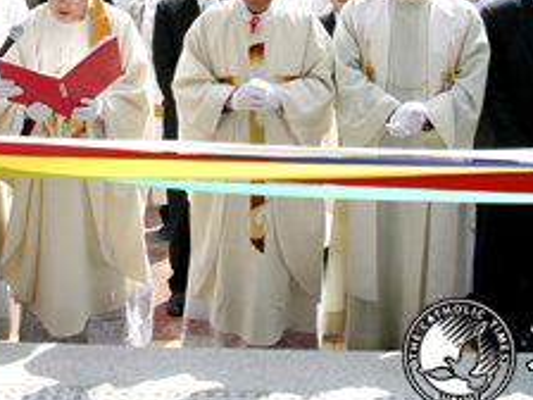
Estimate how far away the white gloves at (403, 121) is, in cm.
420.3
